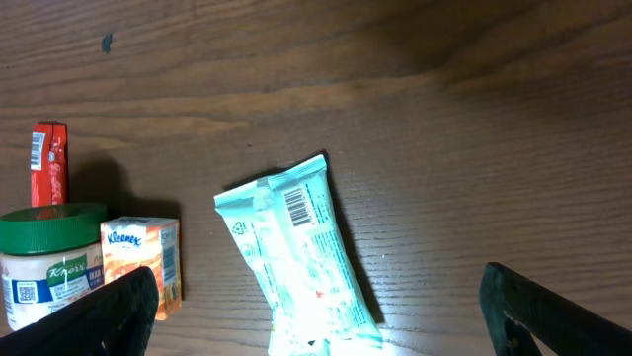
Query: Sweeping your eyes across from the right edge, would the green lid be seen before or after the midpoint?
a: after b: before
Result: a
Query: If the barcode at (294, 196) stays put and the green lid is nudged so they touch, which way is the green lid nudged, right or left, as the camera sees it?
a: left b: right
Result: b
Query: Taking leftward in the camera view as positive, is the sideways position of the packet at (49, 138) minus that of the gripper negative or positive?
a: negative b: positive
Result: b
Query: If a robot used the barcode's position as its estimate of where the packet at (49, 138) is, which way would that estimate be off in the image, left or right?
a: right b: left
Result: a
